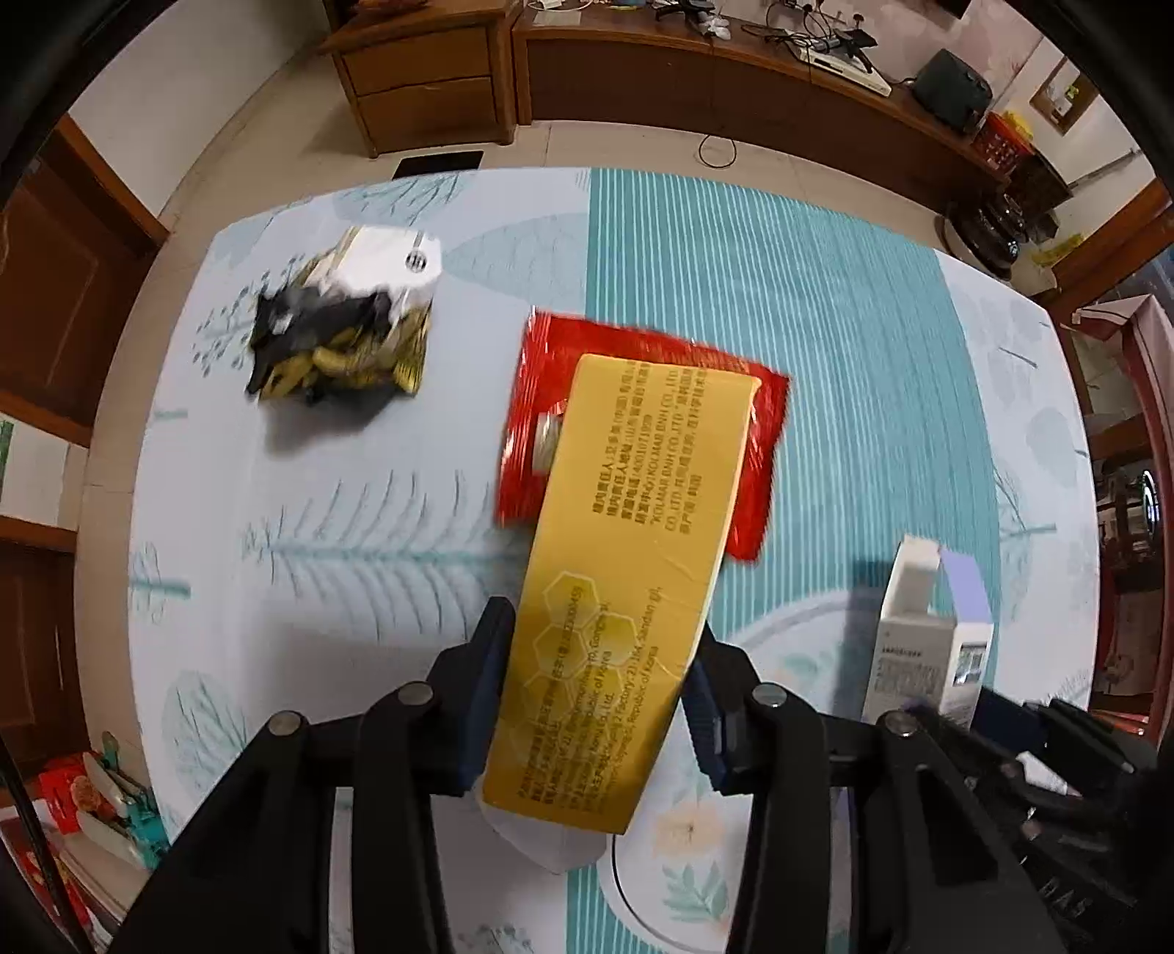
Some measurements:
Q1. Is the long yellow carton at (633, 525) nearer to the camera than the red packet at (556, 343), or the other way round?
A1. The long yellow carton.

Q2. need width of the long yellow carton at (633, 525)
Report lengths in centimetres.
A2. Approximately 3.8 cm.

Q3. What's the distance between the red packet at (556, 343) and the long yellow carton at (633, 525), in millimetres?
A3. Approximately 96 mm.

